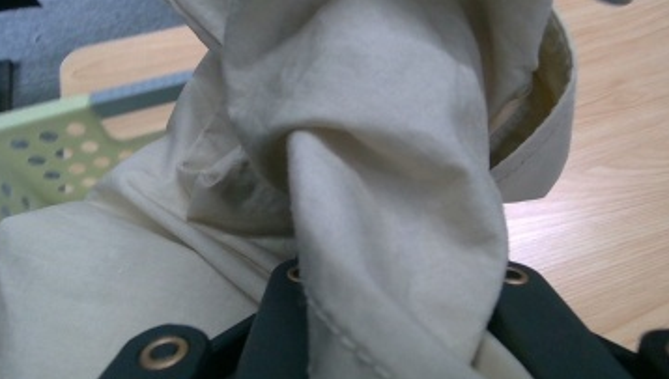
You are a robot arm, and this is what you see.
- Please report the distance between the lens and the spot at pixel [400, 163]. (Unit: centimetres) Number only.
= 7.5
- Do you have the cloth in sight? True or false?
= True
- what is distance of the spot at pixel [90, 155] to the camera
(Unit: centimetres) Number only.
= 25.8
